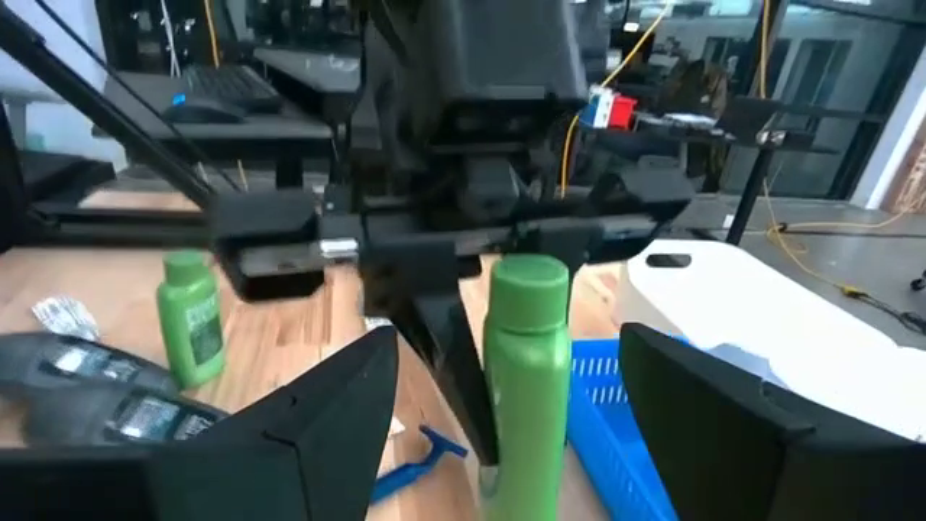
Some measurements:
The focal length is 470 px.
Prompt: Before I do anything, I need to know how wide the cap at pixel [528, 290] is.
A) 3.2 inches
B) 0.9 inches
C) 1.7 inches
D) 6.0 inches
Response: B)

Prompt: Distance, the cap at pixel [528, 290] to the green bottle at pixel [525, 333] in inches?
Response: 0.5 inches

